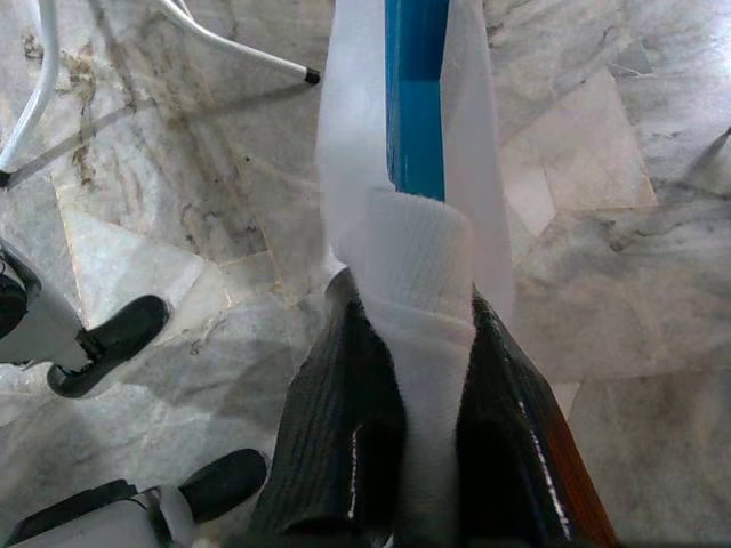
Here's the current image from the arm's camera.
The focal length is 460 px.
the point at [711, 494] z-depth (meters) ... 0.69
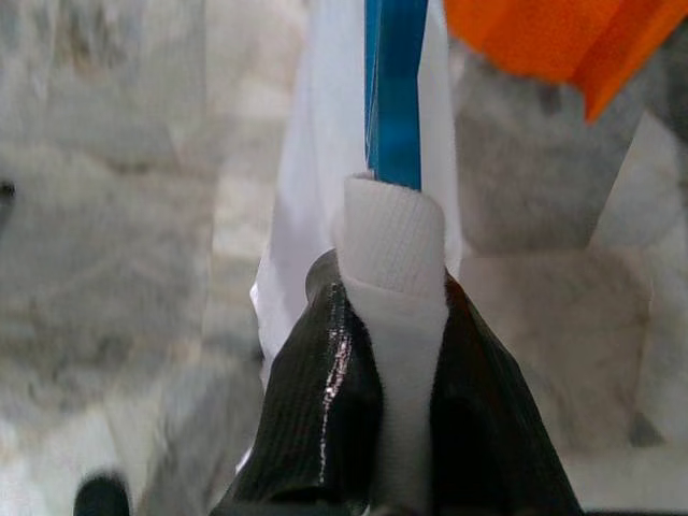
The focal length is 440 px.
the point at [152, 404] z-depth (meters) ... 0.65
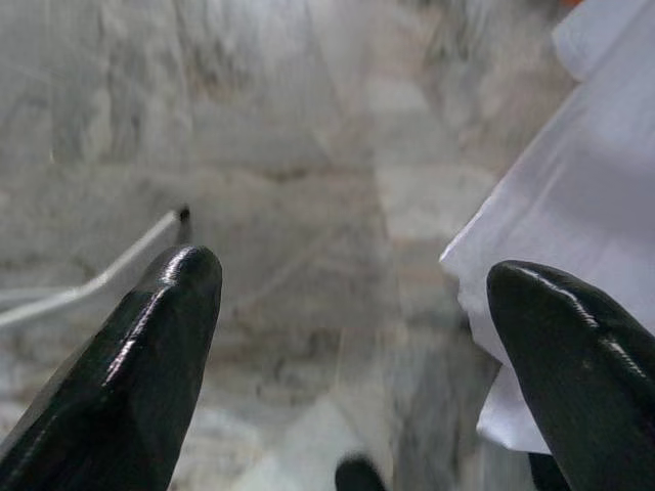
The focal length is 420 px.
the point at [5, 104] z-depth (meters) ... 0.89
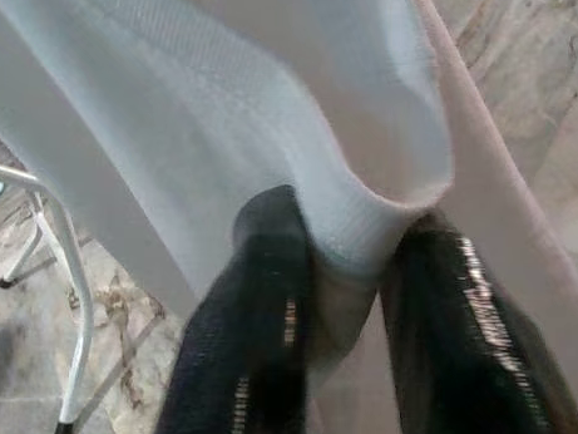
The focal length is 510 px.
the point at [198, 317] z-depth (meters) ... 0.06
